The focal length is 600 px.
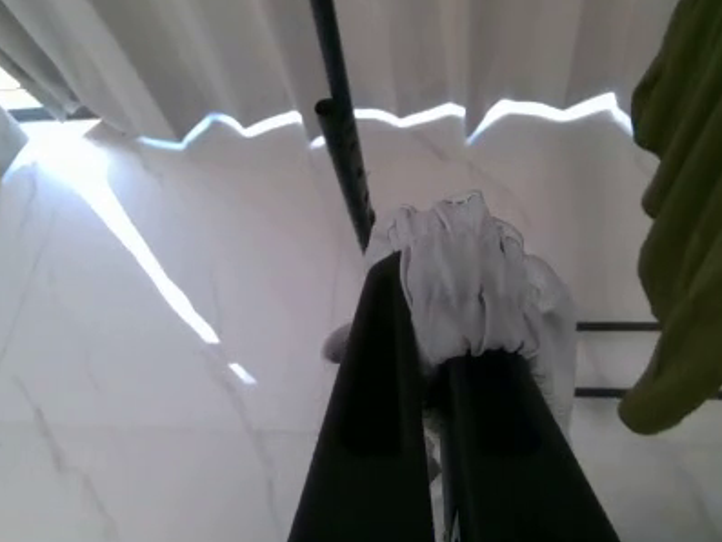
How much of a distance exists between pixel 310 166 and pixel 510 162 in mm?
507

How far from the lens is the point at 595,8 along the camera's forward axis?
1.268m

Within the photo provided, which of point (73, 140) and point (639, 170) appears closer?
point (639, 170)

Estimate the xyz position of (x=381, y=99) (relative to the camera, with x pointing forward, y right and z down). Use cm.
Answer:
(151.6, 5.1, -43.9)

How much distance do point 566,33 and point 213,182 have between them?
92.7cm

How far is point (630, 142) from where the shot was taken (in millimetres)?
1435

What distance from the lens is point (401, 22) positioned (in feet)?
4.266

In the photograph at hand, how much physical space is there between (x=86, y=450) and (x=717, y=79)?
1.279 metres

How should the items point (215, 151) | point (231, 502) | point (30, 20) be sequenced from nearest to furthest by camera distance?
point (231, 502) < point (30, 20) < point (215, 151)

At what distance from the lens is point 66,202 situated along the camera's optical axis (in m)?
1.587

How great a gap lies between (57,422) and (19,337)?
26.5 cm

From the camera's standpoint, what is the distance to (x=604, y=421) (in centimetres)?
113.4

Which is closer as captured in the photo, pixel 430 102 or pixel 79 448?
pixel 79 448

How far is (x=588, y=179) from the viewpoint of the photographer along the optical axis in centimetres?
140.5

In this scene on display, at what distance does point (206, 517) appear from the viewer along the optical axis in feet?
3.742

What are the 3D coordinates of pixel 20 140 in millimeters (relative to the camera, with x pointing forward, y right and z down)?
(1698, -982, -375)

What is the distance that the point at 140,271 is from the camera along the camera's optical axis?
1.448m

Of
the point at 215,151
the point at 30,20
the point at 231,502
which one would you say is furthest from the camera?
the point at 215,151

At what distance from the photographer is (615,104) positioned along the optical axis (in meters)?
1.472

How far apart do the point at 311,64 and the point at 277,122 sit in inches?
9.75

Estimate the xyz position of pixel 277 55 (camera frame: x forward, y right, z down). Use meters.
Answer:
(1.391, -0.196, -0.506)

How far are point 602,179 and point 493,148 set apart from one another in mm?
273

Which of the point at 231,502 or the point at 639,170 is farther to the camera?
the point at 639,170
